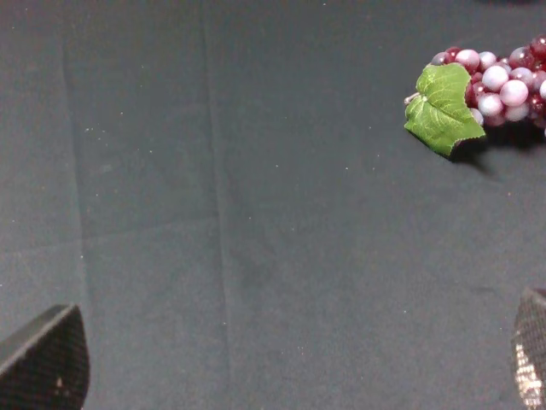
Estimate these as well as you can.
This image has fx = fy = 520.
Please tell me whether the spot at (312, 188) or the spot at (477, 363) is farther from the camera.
The spot at (312, 188).
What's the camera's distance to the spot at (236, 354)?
About 33.1 centimetres.
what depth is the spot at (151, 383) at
About 32.1 centimetres.
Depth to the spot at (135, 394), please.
About 31.8 centimetres.
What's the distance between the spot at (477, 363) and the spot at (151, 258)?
About 22.6 centimetres.
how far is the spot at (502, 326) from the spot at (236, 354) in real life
About 17.4 centimetres.
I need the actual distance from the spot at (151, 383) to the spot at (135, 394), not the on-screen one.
About 1.1 centimetres.
